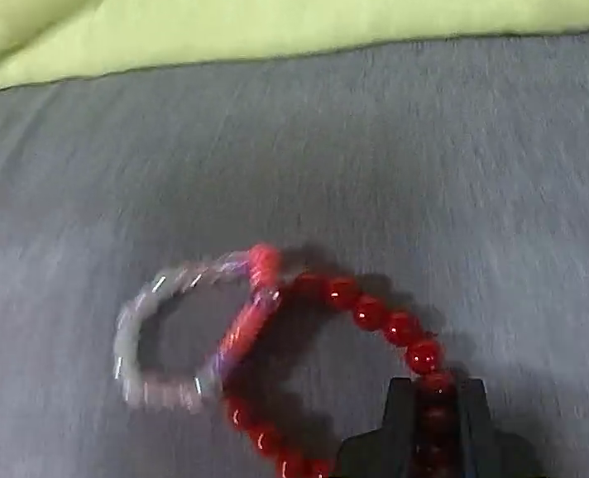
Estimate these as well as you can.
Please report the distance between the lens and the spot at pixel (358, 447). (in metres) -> Depth: 0.095 m.
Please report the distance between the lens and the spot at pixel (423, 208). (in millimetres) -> Its depth is about 151 mm.
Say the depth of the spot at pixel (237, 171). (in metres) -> Looks like 0.176 m.
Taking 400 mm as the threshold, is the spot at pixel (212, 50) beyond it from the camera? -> No.
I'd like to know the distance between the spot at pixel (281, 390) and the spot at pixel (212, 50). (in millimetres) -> Close to 147 mm.
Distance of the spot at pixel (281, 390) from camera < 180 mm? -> Yes.
